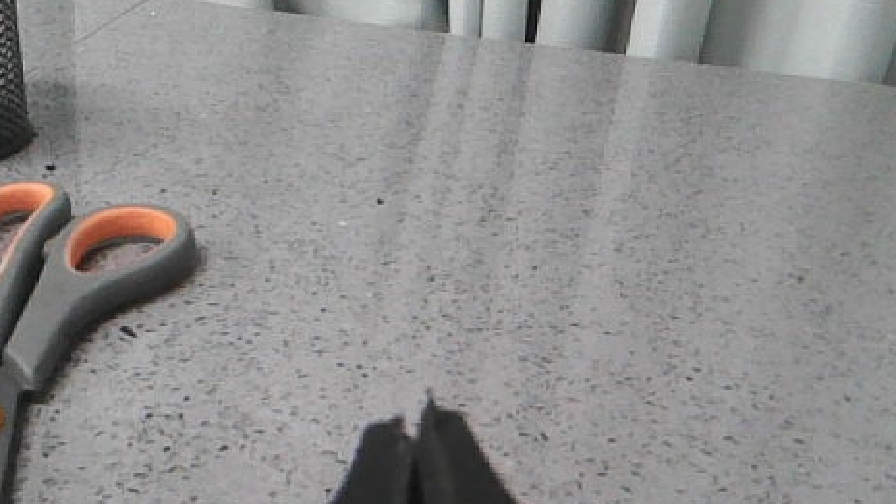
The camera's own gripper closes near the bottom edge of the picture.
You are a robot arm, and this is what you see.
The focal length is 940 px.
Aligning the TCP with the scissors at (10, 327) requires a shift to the left.
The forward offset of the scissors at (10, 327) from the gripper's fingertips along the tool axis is 13.2 cm.
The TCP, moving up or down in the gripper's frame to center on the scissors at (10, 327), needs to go 4.2 cm down.
